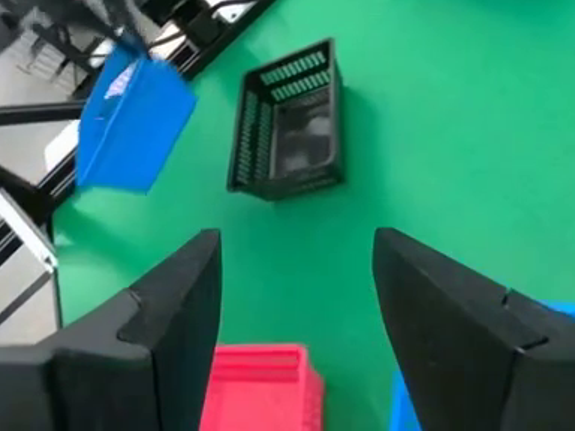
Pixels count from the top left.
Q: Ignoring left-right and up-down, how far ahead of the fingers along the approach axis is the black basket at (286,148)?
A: 39.1 cm
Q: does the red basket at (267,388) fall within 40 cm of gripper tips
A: yes
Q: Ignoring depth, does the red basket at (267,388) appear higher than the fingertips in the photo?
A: no
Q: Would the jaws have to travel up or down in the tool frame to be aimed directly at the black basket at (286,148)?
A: down
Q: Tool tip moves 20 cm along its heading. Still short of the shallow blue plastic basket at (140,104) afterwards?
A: yes
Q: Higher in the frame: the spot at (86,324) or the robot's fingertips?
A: the robot's fingertips
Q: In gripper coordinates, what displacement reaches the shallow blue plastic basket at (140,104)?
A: left by 9.8 cm, down by 3.3 cm, forward by 27.7 cm
